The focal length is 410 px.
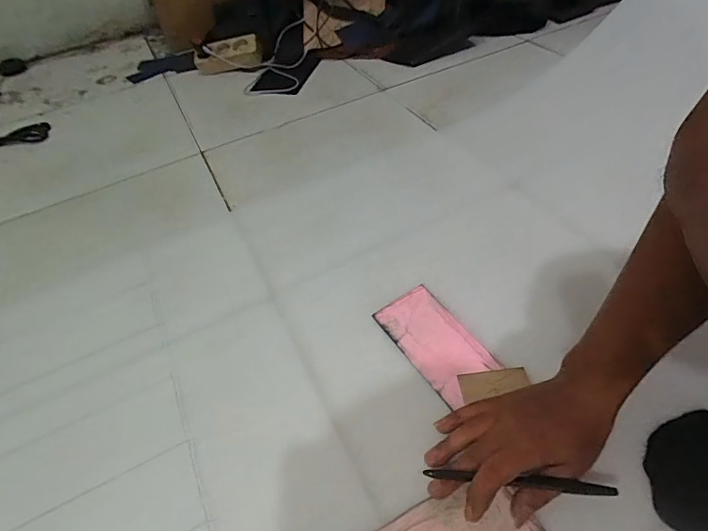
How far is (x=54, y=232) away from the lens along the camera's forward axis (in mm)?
634

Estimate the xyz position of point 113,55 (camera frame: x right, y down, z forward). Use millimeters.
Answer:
(-621, -543, 1065)

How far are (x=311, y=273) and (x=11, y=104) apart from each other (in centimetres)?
90.6

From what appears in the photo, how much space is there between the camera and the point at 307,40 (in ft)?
3.067

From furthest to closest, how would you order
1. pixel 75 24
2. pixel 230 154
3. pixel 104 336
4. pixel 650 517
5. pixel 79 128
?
pixel 75 24 → pixel 79 128 → pixel 230 154 → pixel 104 336 → pixel 650 517

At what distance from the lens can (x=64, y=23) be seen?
1.270m

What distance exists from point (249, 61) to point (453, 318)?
768 millimetres

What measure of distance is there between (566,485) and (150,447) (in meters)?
0.390

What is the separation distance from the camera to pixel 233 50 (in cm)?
91.6

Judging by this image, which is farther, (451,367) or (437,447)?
(451,367)

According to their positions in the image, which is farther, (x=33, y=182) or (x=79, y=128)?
(x=79, y=128)

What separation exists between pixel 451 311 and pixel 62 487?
0.439 meters

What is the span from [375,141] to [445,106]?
17.7cm

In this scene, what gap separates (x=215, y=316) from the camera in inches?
20.58

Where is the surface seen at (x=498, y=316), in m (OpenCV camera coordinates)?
(0.170, 0.060, 0.485)

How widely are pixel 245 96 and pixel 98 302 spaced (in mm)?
537

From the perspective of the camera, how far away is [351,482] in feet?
1.253

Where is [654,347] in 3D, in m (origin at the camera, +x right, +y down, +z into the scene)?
(0.252, 0.069, 0.346)

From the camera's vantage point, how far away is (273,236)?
58.6 cm

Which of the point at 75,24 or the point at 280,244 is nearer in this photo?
the point at 280,244

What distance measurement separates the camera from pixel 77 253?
1.951 ft

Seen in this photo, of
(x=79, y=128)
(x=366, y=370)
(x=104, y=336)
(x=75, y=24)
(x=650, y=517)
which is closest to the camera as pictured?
(x=650, y=517)

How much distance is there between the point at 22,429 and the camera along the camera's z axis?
0.444 metres
